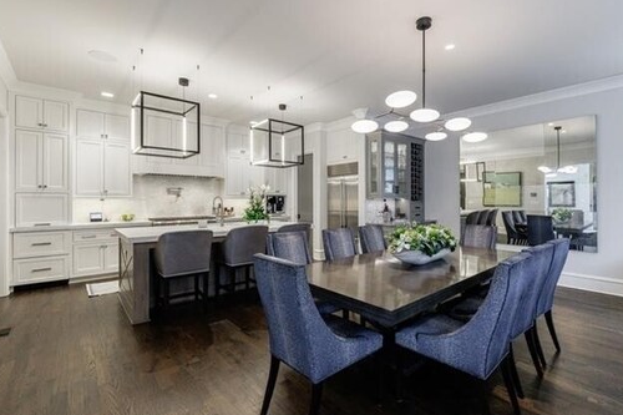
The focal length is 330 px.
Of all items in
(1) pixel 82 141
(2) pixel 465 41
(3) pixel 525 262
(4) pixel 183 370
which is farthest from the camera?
(1) pixel 82 141

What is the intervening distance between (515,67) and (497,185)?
2.04 meters

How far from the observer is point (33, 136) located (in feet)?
16.0

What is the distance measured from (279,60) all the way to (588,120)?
4189 mm

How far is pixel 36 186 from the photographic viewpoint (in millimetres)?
4924

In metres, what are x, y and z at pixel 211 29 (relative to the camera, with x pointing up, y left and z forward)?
(1.67, 0.92, 3.10)

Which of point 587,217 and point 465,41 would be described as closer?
point 465,41

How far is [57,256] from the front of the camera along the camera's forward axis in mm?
4952

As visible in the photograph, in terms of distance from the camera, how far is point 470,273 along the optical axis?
222 centimetres

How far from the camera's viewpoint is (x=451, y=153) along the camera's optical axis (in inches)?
227

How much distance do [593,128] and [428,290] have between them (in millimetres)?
4152

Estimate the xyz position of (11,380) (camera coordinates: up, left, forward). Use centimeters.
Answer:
(-119, 205, 244)

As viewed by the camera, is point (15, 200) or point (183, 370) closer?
point (183, 370)

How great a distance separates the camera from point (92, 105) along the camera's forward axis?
17.7 ft

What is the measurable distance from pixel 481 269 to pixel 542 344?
1153 mm

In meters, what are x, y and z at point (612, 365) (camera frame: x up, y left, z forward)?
(-1.20, -2.29, 2.34)

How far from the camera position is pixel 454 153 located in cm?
571

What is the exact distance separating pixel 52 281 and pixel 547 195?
7229 millimetres

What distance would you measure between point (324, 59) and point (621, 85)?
3.85m

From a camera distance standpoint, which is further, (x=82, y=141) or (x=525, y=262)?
(x=82, y=141)

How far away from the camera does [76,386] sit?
2344 mm

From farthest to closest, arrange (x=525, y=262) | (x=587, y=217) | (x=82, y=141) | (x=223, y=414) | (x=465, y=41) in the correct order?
(x=82, y=141)
(x=587, y=217)
(x=465, y=41)
(x=223, y=414)
(x=525, y=262)

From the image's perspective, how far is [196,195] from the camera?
22.0ft
